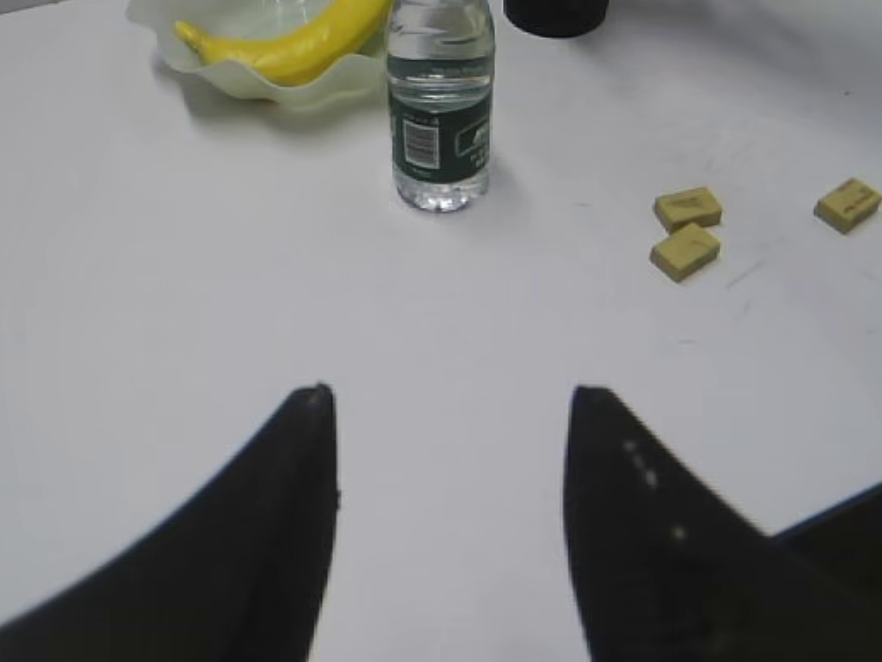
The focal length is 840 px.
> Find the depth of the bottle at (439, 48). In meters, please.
0.416 m
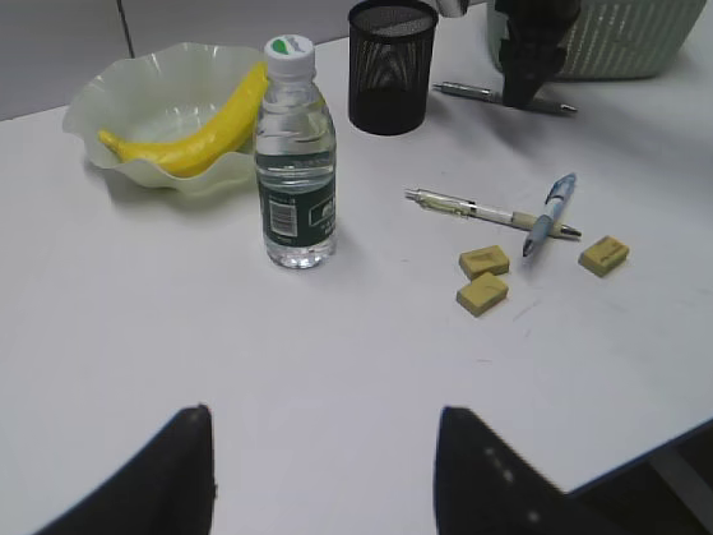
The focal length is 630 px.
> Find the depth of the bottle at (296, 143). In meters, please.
0.415 m
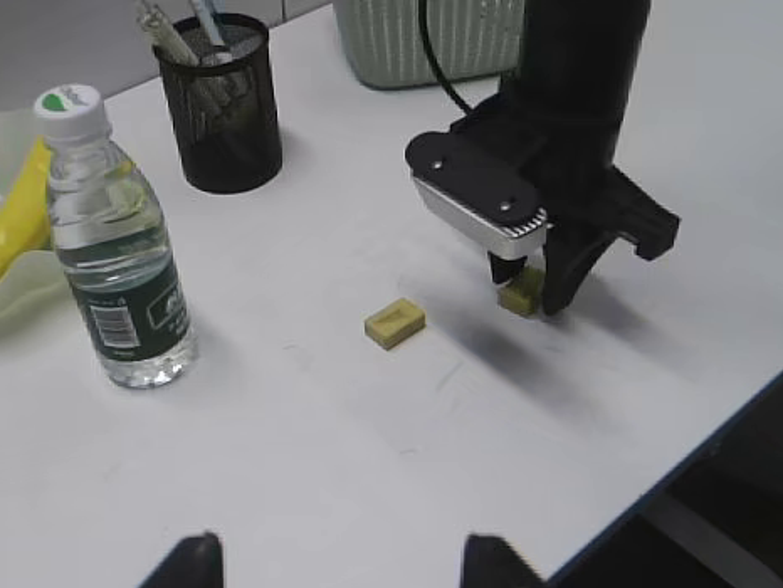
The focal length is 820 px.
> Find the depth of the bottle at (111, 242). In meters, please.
0.414 m
